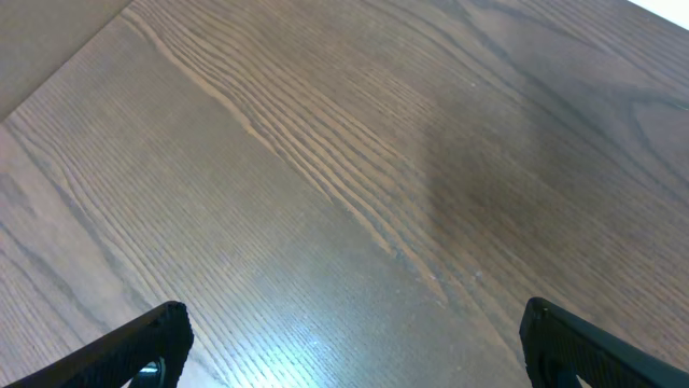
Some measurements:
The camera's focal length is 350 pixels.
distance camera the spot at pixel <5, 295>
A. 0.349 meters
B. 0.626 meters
A
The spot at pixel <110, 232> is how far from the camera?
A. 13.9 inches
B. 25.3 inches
A
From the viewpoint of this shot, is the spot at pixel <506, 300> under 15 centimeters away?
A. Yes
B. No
B
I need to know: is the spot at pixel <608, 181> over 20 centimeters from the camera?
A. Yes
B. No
A
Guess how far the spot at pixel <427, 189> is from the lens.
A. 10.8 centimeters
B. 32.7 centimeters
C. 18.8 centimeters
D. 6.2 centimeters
B
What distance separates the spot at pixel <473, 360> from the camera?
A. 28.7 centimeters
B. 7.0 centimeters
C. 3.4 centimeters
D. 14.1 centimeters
A
